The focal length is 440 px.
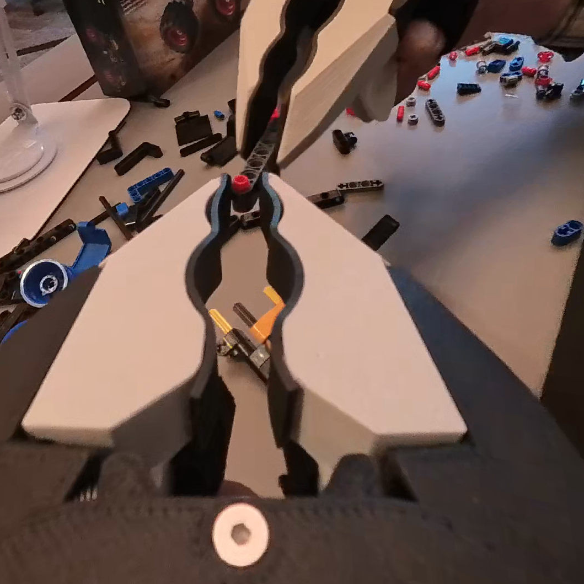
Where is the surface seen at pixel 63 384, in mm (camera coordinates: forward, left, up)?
(69, 36, -14)

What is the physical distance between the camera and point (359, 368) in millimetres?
77

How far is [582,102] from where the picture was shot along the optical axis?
31.7cm

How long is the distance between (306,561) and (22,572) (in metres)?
0.03

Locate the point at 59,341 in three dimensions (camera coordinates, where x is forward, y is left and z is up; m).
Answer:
(0.076, 0.041, -0.008)

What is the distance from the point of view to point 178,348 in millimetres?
77

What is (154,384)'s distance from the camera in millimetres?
71

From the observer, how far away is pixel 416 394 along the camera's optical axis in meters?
0.07

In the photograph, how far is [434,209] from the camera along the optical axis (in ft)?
0.93

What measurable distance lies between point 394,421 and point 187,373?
3.2 cm

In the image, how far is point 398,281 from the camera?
0.09 metres

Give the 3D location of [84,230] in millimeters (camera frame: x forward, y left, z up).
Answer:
(295, 147, 44)

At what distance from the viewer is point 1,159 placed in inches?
15.35

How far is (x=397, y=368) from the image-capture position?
0.255 feet
